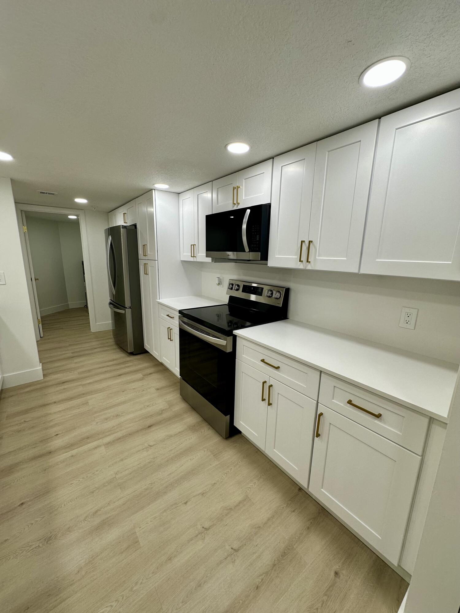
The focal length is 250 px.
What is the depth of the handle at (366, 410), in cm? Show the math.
Edges: (346, 401), (381, 417)
Actual size ≈ 17.5 cm
Apparent size = √((381 − 346)² + (417 − 401)²) = 38 px
Depth = focal length × actual size ÷ apparent size = 250 × 17.5 ÷ 38 = 115.1 cm
